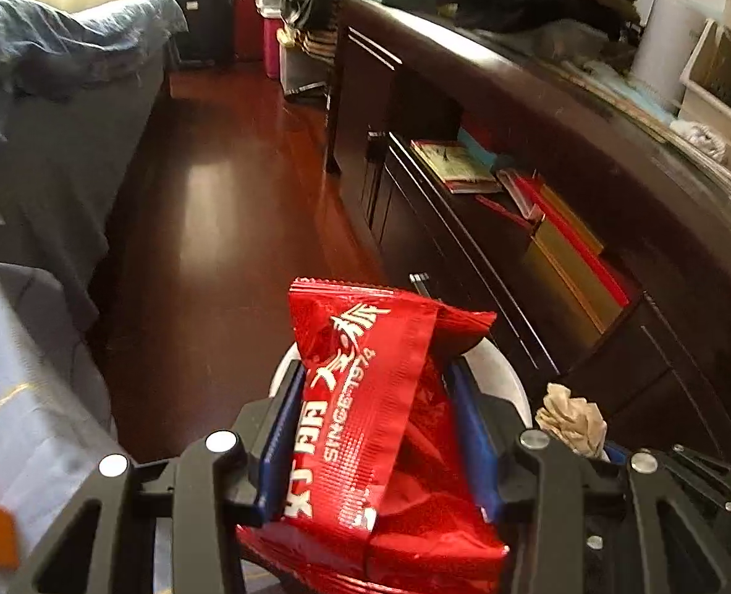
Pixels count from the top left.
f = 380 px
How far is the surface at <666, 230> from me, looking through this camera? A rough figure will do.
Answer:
240 mm
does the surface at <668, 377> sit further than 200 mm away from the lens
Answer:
yes
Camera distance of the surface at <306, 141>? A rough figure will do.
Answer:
1435 mm
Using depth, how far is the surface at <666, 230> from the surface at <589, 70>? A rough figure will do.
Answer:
333 mm
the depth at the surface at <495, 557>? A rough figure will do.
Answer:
64 mm
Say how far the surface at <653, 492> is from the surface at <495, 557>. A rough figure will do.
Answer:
36 mm
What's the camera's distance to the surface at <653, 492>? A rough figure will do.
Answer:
53 mm
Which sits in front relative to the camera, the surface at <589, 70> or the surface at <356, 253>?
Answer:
the surface at <589, 70>
